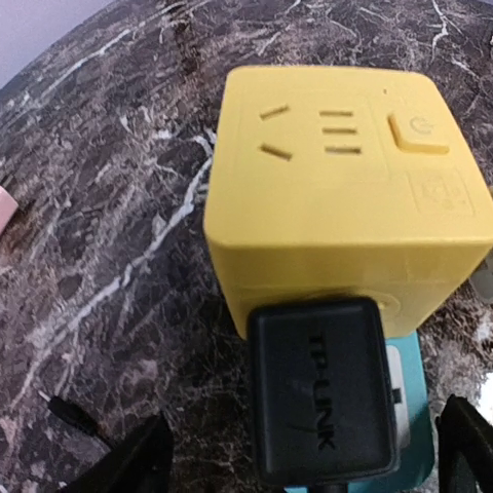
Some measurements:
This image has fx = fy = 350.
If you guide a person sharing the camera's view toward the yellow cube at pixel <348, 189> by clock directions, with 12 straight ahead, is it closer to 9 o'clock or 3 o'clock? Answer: 3 o'clock
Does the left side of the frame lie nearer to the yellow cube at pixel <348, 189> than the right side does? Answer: No
